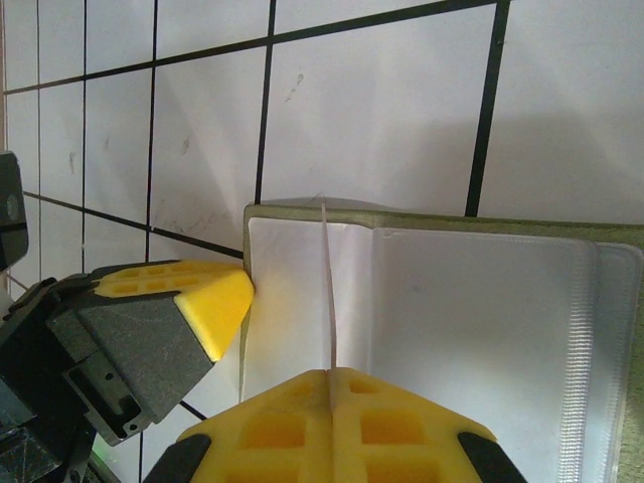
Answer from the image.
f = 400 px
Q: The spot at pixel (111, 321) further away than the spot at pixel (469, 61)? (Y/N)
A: Y
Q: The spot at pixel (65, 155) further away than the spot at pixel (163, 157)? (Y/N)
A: Y
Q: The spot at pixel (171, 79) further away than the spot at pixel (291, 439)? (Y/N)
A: Y
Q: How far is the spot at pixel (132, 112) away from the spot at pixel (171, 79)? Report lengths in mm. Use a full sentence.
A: The 3D distance between the spot at pixel (132, 112) and the spot at pixel (171, 79) comes to 48 mm.
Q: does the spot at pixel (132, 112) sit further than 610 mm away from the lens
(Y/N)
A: N
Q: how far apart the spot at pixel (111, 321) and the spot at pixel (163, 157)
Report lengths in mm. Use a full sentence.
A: The distance from the spot at pixel (111, 321) to the spot at pixel (163, 157) is 119 mm.
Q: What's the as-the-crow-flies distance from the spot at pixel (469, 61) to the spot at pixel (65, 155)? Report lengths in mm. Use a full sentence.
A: The straight-line distance between the spot at pixel (469, 61) and the spot at pixel (65, 155) is 328 mm.
